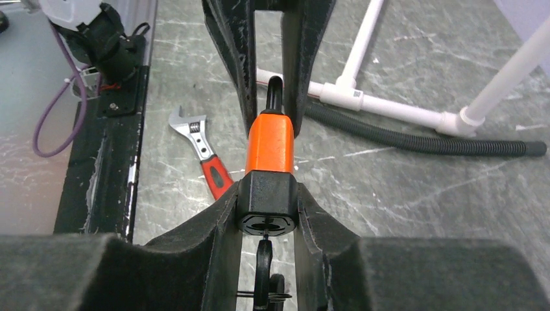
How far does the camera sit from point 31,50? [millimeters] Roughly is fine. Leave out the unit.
608
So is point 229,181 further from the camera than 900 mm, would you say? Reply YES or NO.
NO
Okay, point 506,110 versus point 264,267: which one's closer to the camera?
point 264,267
